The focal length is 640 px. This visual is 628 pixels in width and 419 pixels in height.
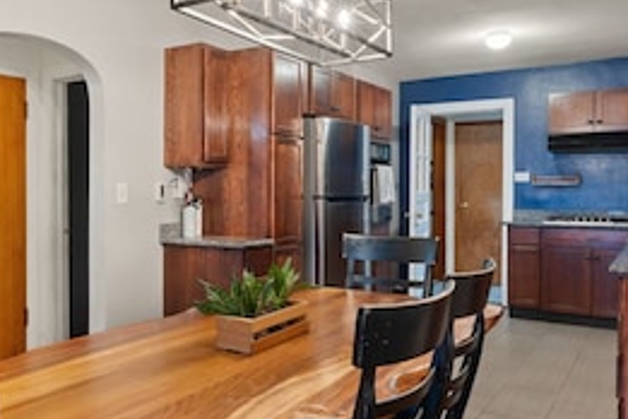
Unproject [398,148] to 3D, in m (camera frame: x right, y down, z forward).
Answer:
(0.85, -0.66, 7.00)

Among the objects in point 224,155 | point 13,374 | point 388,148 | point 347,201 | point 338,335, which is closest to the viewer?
point 13,374

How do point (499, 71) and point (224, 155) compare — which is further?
point (499, 71)

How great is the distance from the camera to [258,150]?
13.8 ft

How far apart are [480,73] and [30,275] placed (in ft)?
16.4

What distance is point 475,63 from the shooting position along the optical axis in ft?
21.3

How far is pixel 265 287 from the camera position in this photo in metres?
2.03

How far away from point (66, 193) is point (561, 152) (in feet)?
15.8

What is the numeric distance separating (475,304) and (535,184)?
5.37 m

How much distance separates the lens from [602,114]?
6320mm

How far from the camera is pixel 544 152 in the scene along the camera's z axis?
677 cm

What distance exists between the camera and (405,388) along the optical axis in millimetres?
1557

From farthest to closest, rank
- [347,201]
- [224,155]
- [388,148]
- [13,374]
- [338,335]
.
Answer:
[388,148] → [347,201] → [224,155] → [338,335] → [13,374]

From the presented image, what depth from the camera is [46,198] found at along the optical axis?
433cm

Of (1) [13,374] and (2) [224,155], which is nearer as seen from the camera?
(1) [13,374]

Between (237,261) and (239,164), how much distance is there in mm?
722

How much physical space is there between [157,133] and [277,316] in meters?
2.39

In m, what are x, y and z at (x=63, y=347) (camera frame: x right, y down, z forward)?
(-0.74, 0.41, 1.79)

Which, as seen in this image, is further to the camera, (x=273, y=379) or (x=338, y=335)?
(x=338, y=335)

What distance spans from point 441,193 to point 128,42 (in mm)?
4950

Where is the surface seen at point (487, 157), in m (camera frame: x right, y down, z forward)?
(1.97, -0.62, 7.86)

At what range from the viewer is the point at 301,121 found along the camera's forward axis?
4646mm

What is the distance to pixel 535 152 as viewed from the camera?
22.3 feet
